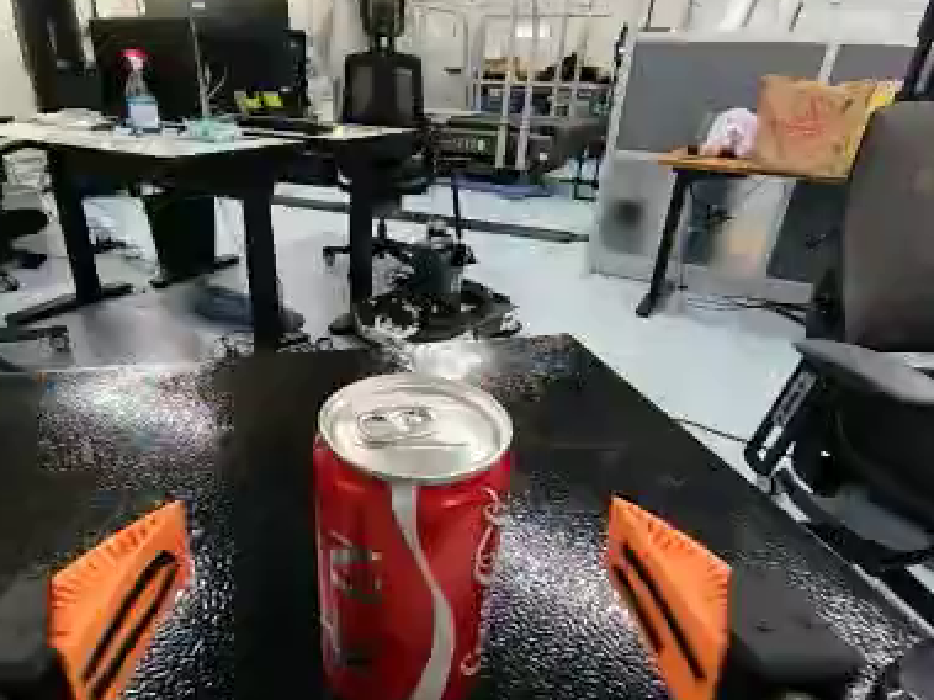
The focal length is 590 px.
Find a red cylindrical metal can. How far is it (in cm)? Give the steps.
Pixel: (407, 582)
Opposite edges: (316, 549), (496, 549)
Apparent size = 496 - 316 = 180 px
Real size ~ 5.0 cm
Distance = focal length * real size / apparent size = 590 * 5.0 / 180 = 16.4 cm
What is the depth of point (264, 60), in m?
2.004
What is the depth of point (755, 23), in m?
3.291
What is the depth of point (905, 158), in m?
1.017
